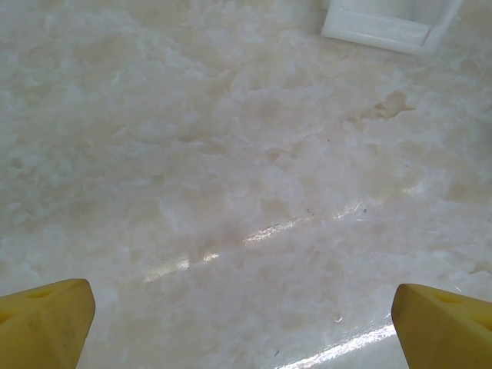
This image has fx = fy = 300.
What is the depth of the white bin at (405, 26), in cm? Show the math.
Actual size ≈ 12.2 cm
Opposite edges: (324, 26), (448, 26)
Apparent size = 448 - 324 = 124 px
Depth = focal length · actual size / apparent size = 300 · 12.2 / 124 = 29.5 cm
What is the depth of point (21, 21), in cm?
33.9
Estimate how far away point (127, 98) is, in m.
0.327
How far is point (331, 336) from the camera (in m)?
0.289
